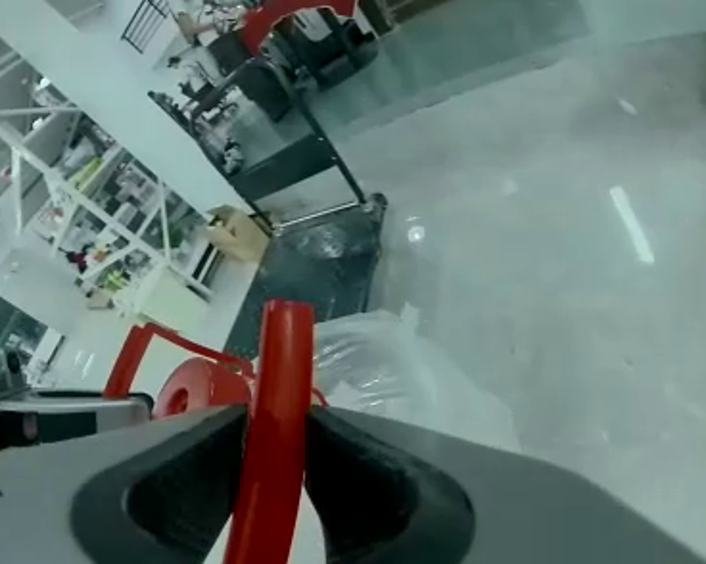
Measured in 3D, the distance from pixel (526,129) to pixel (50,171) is 225cm.
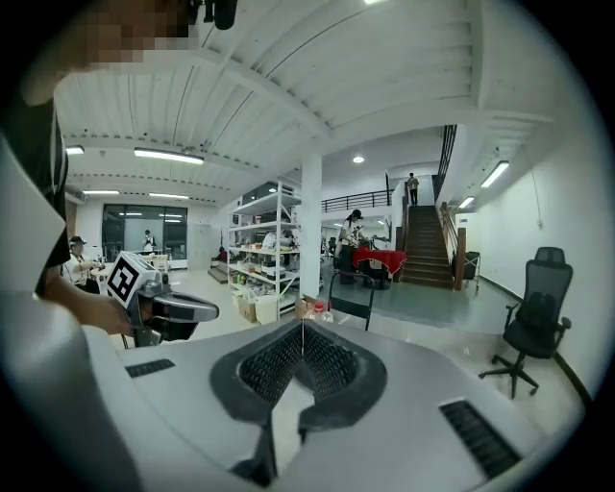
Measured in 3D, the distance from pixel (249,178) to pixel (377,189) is 666cm.
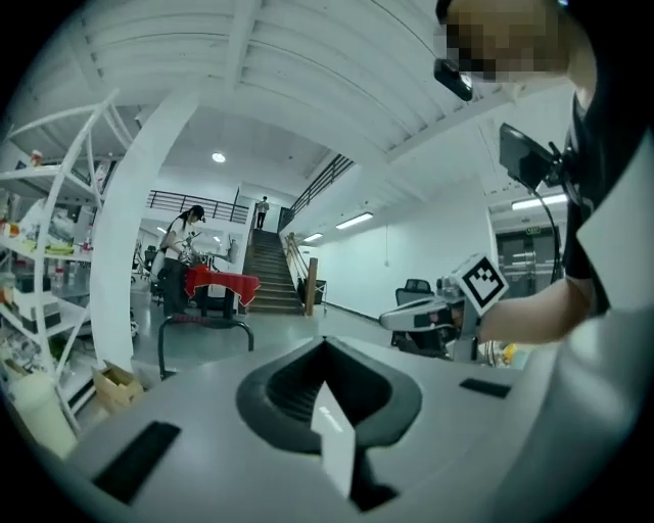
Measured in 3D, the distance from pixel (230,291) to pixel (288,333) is 106cm.
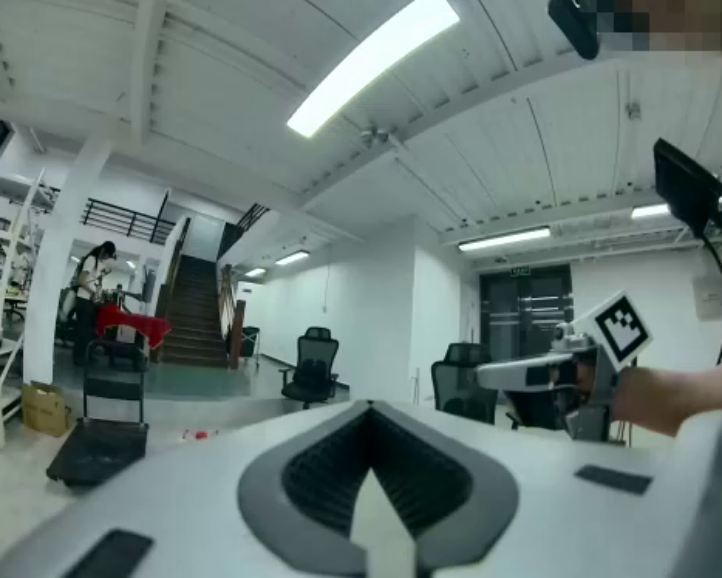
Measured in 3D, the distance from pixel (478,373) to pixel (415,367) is 275cm.
